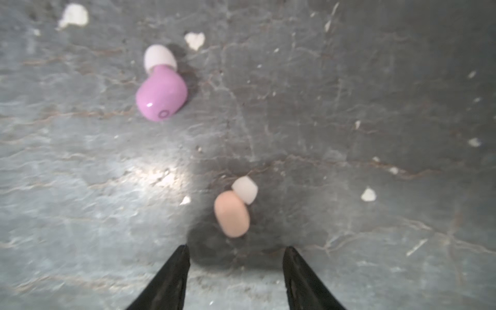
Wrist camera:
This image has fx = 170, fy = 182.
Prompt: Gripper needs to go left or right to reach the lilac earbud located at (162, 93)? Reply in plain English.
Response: The lateral correction needed for the lilac earbud located at (162, 93) is to the left.

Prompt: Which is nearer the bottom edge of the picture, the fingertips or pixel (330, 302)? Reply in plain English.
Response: Pixel (330, 302) is nearer the bottom of the picture than the fingertips.

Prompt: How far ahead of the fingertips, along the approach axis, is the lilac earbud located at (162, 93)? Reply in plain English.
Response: Counting only the direction the gripper points, the lilac earbud located at (162, 93) is ahead of the jaw tips by 0.3 in.

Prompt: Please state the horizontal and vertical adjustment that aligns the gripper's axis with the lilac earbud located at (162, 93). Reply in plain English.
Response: The alignment correction needed for the lilac earbud located at (162, 93) in the gripper frame is 1.2 in to the left and 3.1 in up.

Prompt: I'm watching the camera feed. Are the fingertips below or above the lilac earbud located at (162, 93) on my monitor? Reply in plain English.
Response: In the picture, the fingertips are below the lilac earbud located at (162, 93).

